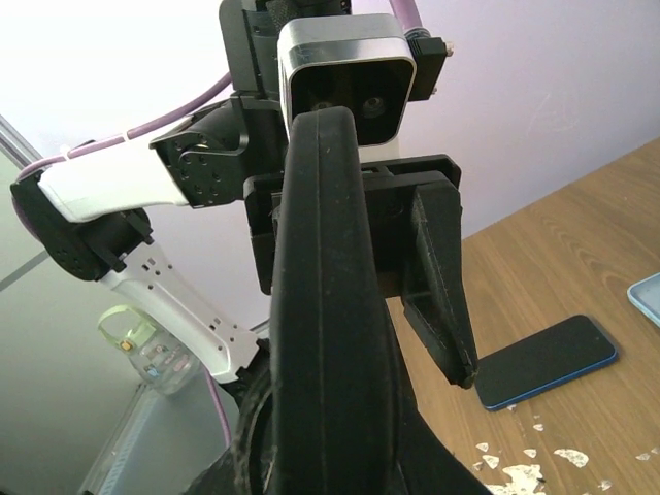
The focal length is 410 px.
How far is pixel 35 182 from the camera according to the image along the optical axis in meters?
0.383

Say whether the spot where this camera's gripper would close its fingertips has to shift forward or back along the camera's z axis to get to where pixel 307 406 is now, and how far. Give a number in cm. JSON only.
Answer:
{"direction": "back", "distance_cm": 4.2}

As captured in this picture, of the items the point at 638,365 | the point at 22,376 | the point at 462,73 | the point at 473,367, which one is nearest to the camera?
the point at 473,367

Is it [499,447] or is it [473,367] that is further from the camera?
[499,447]

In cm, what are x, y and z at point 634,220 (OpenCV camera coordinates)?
(40.3, -3.9, 53.1)

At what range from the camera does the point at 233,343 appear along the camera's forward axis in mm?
513

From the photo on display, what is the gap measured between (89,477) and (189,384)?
25.4 cm

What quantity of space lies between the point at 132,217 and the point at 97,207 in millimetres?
78

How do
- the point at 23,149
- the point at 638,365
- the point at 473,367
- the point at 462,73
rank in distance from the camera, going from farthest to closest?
the point at 23,149, the point at 462,73, the point at 638,365, the point at 473,367

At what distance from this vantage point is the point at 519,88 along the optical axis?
0.660 meters

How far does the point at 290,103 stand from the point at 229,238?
69.2 cm

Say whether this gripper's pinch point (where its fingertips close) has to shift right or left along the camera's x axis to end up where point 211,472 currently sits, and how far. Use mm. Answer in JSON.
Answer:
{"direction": "left", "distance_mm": 17}

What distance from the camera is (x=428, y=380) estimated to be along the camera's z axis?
0.520 metres

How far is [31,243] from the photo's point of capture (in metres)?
0.849

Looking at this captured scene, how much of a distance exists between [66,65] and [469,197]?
0.728 meters

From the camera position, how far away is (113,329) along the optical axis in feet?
2.749

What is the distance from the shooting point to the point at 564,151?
706mm

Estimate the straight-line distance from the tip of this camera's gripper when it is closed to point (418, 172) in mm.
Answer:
113

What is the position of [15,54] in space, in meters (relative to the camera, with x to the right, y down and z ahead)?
(-0.511, -0.316, 0.647)

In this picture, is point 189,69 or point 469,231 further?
point 469,231

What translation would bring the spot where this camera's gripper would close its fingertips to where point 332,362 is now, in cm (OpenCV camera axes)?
(0.0, -1.7, -4.0)

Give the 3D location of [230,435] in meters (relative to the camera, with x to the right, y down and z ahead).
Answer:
(-0.016, 0.030, 0.063)

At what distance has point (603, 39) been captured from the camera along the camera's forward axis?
624mm

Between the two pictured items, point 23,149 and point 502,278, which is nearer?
point 502,278

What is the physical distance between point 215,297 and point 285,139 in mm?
662

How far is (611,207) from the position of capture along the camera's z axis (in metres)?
0.573

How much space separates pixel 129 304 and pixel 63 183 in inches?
20.97
